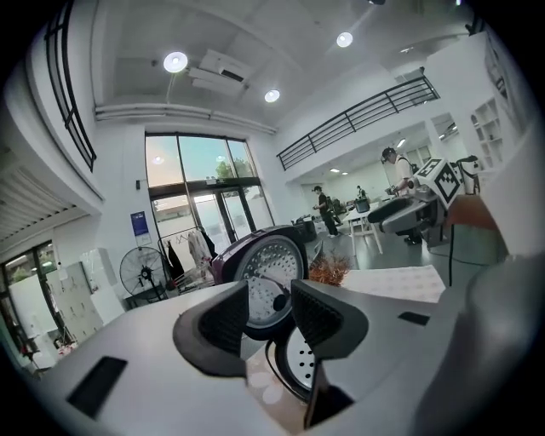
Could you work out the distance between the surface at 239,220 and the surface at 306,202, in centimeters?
Roughly 369 cm.
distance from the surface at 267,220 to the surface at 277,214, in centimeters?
Roughly 42 cm.
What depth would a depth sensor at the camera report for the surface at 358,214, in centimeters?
Roughly 215 cm.
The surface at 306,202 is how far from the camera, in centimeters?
Roughly 613 cm.
